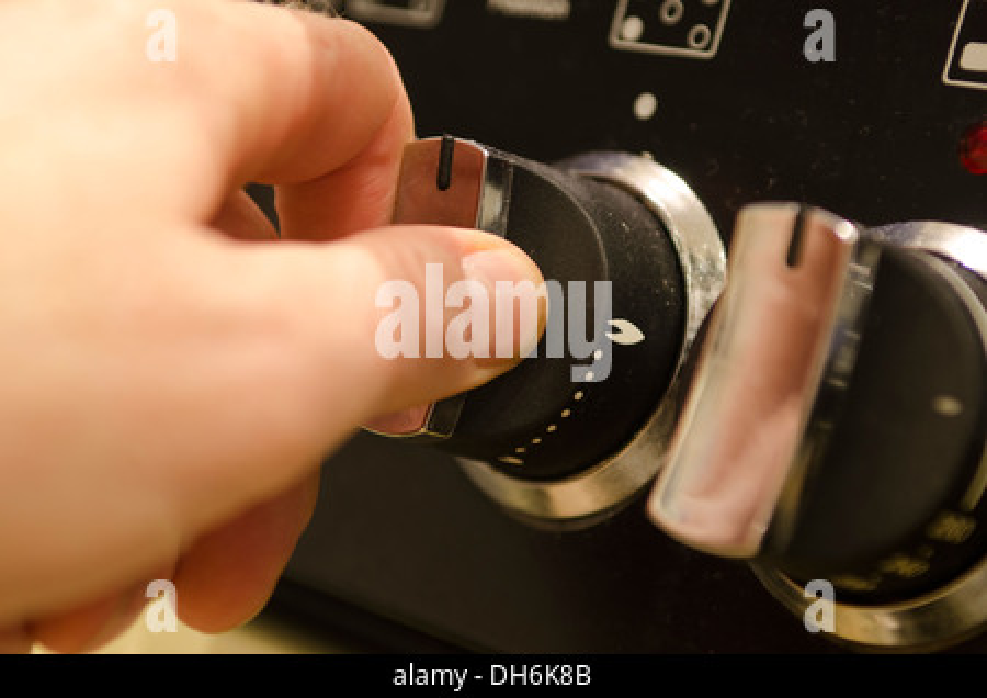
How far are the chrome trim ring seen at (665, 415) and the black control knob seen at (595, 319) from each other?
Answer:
0.027 m
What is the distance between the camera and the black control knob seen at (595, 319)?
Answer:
0.192 m
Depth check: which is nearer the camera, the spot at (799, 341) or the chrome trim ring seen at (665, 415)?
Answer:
the spot at (799, 341)
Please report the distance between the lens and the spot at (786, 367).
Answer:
0.159 m
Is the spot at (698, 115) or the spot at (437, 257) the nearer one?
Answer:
the spot at (437, 257)
